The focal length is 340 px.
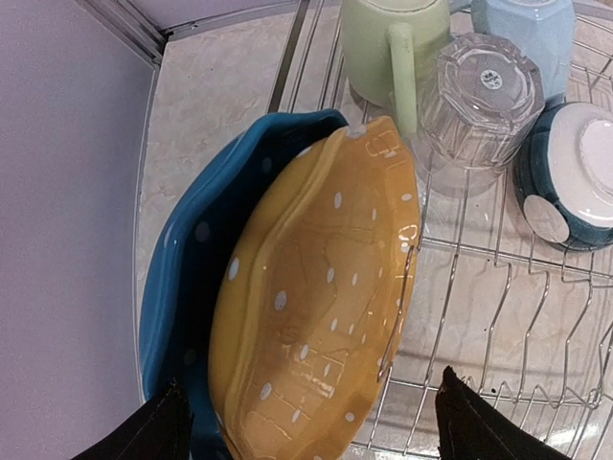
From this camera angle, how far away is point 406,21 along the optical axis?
160 mm

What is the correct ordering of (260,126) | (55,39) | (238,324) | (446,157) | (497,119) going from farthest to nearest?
(55,39)
(446,157)
(497,119)
(260,126)
(238,324)

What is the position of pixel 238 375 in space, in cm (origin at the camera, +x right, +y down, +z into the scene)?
(-1.9, 3.9, 8.6)

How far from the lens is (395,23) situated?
16.1 centimetres

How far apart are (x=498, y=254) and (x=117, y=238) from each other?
0.387 m

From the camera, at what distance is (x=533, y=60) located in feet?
0.496

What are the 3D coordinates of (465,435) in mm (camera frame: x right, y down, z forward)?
(42, 54, 71)

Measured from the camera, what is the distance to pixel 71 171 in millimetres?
278

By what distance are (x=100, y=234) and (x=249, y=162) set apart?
296 mm

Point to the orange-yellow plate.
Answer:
[316, 298]

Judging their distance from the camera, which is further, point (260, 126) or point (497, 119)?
point (497, 119)

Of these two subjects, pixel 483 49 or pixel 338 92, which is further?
pixel 338 92

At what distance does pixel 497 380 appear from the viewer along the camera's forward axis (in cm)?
23.3

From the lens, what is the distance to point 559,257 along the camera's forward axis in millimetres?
232

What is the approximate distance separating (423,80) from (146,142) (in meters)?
0.302

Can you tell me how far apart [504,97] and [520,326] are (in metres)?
0.185

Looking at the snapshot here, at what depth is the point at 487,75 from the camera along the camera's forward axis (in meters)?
0.157

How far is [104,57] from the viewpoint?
0.310 metres
